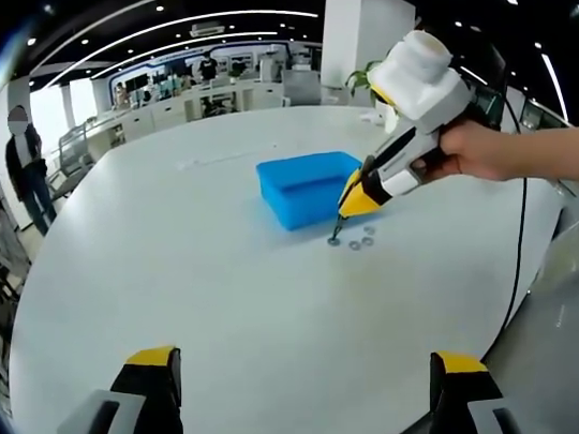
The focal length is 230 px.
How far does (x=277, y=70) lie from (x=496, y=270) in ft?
9.436

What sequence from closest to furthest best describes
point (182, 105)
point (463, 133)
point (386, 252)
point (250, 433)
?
point (250, 433) → point (463, 133) → point (386, 252) → point (182, 105)

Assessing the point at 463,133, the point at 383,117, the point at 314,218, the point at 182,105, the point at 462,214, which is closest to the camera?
the point at 463,133

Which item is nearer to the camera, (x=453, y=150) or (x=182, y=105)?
(x=453, y=150)

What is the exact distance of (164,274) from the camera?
256 mm

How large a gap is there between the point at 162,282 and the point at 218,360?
129mm

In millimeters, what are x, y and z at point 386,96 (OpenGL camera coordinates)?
(78, 103, -159)

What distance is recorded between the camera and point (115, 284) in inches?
9.45

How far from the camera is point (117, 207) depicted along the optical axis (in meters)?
0.394

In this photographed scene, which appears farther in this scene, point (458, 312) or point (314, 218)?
point (314, 218)

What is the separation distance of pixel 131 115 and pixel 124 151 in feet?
5.553

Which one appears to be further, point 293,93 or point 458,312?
point 293,93

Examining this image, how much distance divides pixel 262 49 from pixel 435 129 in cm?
518.7

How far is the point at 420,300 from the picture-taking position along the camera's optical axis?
21.8 centimetres

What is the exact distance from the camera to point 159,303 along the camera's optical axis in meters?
0.222

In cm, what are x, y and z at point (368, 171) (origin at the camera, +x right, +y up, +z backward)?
(8.2, 4.9, -22.7)

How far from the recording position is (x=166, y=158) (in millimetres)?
579

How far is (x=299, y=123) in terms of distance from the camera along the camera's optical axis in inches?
30.51

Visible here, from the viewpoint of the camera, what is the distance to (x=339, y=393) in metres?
0.147

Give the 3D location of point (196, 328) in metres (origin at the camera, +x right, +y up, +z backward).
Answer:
(-0.099, -0.112, -0.201)

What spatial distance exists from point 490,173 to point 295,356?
0.836 feet

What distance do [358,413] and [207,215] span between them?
333 millimetres

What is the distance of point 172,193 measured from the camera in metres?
0.413
